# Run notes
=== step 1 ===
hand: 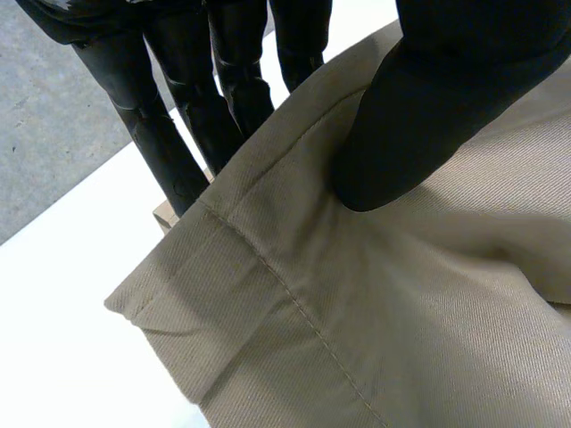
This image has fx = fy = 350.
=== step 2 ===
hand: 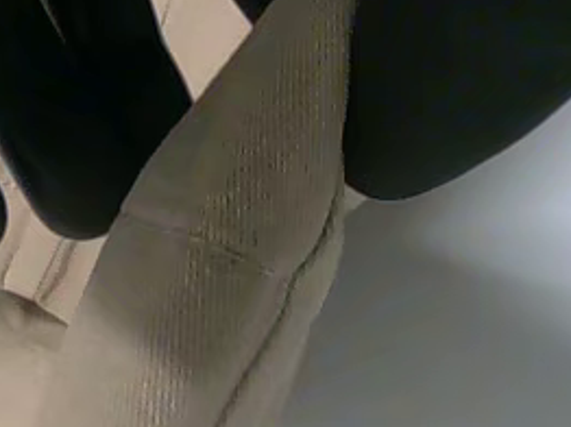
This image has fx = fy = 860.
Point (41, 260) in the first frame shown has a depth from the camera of 46 centimetres.
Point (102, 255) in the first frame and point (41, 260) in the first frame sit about 12 centimetres from each other.
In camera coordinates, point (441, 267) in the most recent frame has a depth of 26 centimetres.
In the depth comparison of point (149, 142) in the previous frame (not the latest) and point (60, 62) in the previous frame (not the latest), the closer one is point (149, 142) in the previous frame (not the latest).
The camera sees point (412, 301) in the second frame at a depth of 26 centimetres.
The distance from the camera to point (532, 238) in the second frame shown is 26 centimetres.
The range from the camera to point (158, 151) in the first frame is 13 centimetres.
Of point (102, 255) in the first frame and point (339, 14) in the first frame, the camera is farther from point (339, 14) in the first frame.
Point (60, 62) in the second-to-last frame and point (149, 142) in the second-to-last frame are 56 centimetres apart.
